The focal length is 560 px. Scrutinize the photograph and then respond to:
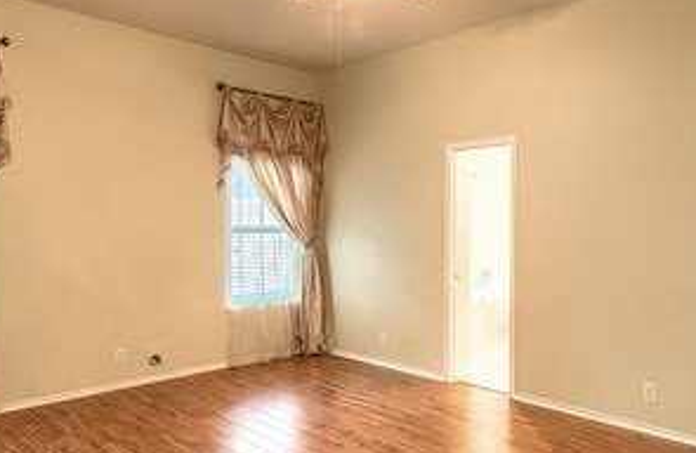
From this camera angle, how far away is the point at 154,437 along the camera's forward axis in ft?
12.5

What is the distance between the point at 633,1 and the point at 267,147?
137 inches

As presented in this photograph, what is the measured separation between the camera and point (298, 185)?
19.2 feet

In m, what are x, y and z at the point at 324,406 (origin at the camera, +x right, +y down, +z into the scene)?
(-0.13, 1.33, 4.31)

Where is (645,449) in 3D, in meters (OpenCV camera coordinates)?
(1.84, 1.35, 3.26)

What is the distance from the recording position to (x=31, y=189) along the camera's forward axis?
14.6 feet

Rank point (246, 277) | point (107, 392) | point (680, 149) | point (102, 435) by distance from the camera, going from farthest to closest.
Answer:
point (246, 277)
point (107, 392)
point (102, 435)
point (680, 149)

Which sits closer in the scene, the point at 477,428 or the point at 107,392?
the point at 477,428

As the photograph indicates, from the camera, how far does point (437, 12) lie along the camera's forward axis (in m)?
4.23

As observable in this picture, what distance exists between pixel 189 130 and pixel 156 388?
2.20 metres

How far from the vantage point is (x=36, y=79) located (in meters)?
4.46

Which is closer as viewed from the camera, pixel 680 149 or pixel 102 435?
pixel 680 149

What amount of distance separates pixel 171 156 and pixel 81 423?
86.5 inches

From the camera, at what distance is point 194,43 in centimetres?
520

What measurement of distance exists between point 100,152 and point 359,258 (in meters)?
2.47

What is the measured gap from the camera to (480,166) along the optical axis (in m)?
6.51

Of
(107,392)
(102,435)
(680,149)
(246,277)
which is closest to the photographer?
(680,149)

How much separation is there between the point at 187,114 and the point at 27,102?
1210 millimetres

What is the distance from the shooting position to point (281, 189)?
5730 millimetres

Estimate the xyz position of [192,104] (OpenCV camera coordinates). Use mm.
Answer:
(-1340, -1113, 5221)

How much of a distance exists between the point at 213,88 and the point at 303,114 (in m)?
0.93

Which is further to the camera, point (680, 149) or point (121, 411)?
point (121, 411)

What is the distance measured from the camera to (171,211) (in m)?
5.14
